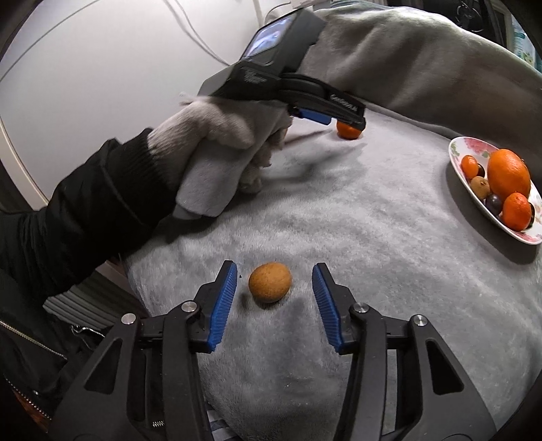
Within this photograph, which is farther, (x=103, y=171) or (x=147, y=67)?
(x=147, y=67)

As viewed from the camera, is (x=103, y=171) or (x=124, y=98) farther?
(x=124, y=98)

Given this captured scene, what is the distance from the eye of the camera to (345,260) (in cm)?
14.4

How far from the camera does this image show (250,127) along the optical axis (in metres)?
0.147

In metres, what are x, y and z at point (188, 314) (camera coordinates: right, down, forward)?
(-0.033, 0.040, 0.071)

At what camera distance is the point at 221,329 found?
7.8 centimetres

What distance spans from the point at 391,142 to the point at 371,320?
25.2 centimetres

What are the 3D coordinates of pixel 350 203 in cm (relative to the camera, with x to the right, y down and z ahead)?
(7.2, -1.0, 18.2)

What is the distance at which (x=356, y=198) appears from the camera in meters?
0.184

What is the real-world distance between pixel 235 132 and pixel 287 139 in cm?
15.3

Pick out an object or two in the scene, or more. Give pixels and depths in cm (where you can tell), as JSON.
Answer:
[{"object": "tangerine", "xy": [348, 130]}, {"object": "white wall", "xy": [84, 68]}, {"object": "brown kiwi-like fruit", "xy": [270, 282], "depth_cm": 12.3}]

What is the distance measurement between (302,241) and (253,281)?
0.055 m

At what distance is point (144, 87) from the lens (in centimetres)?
29.0

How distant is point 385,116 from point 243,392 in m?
0.404

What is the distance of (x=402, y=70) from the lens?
23.0 cm

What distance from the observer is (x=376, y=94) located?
305mm

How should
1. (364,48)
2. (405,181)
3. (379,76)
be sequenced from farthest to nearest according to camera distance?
(379,76) > (364,48) > (405,181)

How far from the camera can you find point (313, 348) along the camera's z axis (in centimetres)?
10.7
